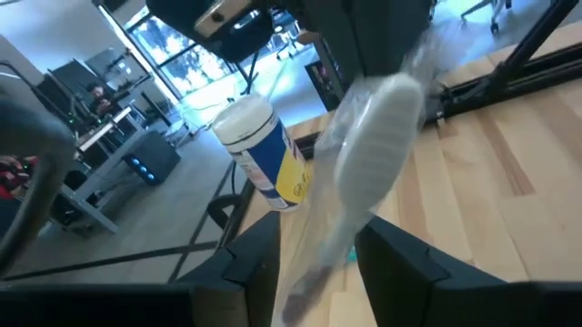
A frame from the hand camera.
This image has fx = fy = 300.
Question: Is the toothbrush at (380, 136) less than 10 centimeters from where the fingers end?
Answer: Yes

